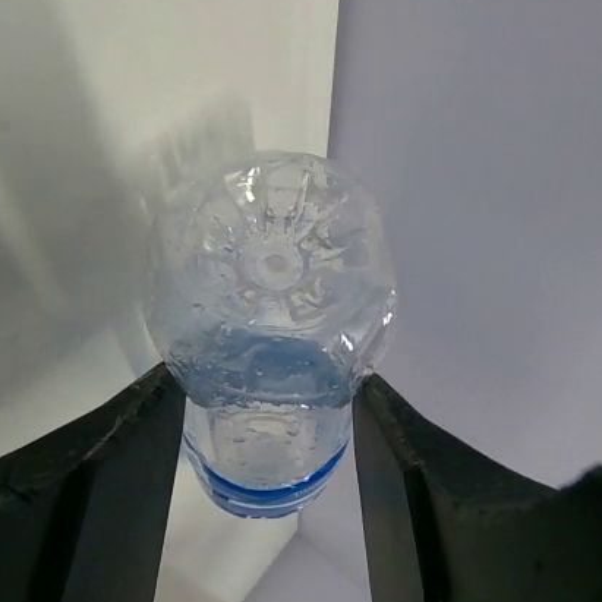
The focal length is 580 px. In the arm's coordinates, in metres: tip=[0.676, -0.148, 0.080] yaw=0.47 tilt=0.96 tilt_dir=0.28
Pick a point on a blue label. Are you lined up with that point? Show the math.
Blue label: at (271, 371)
Where the gripper would land if it went straight down: (268, 377)
Gap right in the picture ≈ -0.004 m
Gap up in the picture ≈ 0.018 m
Picture right, in the arm's axes = (cos(yaw), sin(yaw)) = (cos(0.47), sin(0.47)) = (0.892, 0.453)
Picture up, in the arm's axes = (-sin(yaw), cos(yaw)) = (-0.453, 0.892)
Move = gap right · picture right + gap up · picture up = -0.004 · (0.892, 0.453) + 0.018 · (-0.453, 0.892) = (-0.012, 0.014) m
Goal = tip + move = (0.676, -0.148) + (-0.012, 0.014) = (0.664, -0.134) m
Distance to move = √((-0.012)² + 0.014²) = 0.018 m
Lined up (within 0.02 m)? 0.018 < 0.02, so yes
